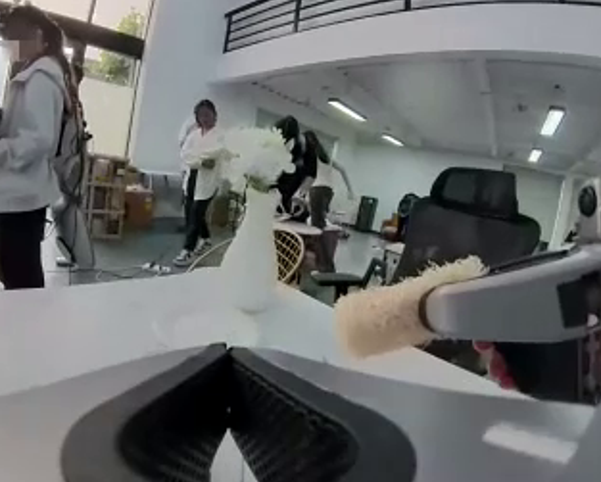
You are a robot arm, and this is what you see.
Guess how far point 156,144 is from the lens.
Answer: 3.799 meters.
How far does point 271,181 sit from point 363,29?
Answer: 3.300 meters.
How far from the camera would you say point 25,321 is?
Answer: 0.259 meters.
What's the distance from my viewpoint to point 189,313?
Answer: 0.413 meters.
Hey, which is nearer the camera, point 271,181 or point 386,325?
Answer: Point 386,325.
